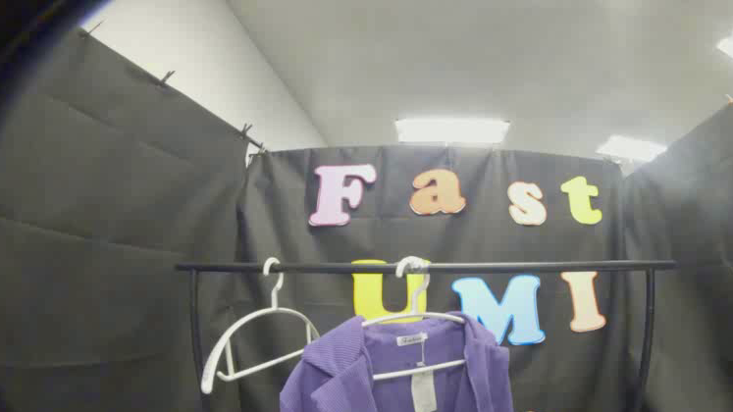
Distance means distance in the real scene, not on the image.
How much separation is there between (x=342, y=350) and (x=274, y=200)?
115.5 cm

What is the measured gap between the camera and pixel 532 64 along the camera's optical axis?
2.125m

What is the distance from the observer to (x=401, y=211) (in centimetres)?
134.6

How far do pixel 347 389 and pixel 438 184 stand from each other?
1.117 m

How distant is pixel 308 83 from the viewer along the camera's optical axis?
9.274 feet

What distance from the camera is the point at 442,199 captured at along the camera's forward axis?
1304 mm

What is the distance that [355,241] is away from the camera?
4.309 feet

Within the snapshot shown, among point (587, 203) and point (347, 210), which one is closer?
point (587, 203)

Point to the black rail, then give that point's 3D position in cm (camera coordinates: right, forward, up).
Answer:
[430, 267], at (10.4, 49.4, -11.3)

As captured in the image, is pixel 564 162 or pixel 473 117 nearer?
pixel 564 162

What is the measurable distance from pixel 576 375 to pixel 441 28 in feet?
8.766

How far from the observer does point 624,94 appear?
194.6cm

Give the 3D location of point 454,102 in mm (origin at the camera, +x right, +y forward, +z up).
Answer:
(812, 2898, 1207)

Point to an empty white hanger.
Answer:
(253,337)

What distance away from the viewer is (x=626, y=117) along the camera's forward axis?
217.1 centimetres

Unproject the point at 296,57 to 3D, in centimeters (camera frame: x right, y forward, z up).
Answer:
(-68.1, 246.7, 152.2)

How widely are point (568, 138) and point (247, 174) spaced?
3131 mm

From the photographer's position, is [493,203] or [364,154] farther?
[364,154]

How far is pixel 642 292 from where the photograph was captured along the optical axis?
33.63 inches
